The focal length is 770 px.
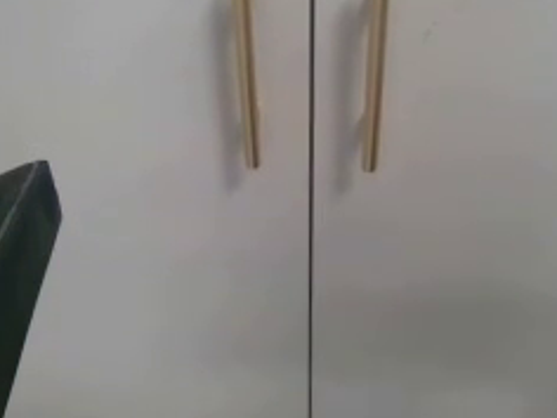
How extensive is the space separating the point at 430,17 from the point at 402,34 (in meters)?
0.019

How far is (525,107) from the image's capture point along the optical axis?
49.5cm

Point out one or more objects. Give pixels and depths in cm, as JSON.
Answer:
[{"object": "cabinet doors", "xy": [312, 256], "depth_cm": 60.4}]

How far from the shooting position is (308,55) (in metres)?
0.477

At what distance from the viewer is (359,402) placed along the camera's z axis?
74.8 cm

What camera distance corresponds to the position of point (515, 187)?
21.35 inches

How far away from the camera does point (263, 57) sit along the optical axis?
480 mm

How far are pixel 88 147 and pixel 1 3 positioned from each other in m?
0.115

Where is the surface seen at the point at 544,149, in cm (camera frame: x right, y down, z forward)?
(17.7, -3.9, 51.7)

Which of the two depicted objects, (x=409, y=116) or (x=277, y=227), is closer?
(x=409, y=116)

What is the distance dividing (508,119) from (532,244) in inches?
4.88

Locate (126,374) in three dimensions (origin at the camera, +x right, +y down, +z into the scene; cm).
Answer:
(-14.5, 15.7, 73.0)

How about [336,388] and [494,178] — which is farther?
[336,388]

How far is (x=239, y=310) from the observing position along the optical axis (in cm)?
65.6

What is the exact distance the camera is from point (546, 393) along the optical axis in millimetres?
717

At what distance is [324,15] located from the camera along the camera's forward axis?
456 mm

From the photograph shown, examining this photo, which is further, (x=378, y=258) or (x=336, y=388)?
(x=336, y=388)

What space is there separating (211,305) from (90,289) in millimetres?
101
